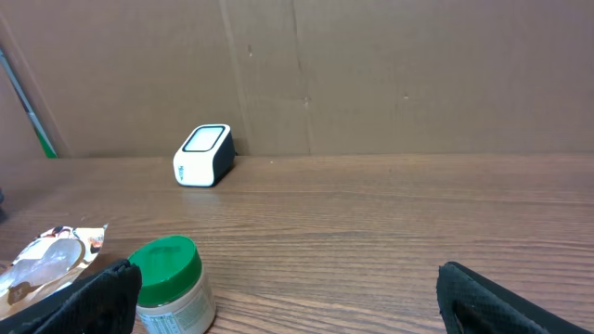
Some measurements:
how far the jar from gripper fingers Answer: Around 21.3 cm
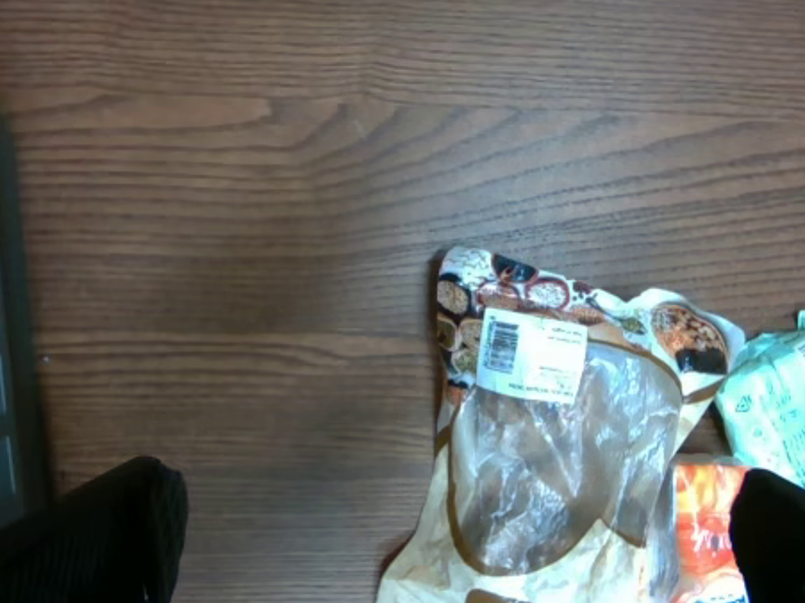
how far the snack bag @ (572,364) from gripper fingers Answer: Around 18.3 cm
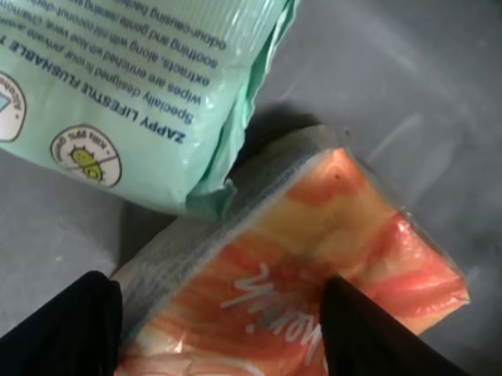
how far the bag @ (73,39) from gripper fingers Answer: Around 6.3 cm
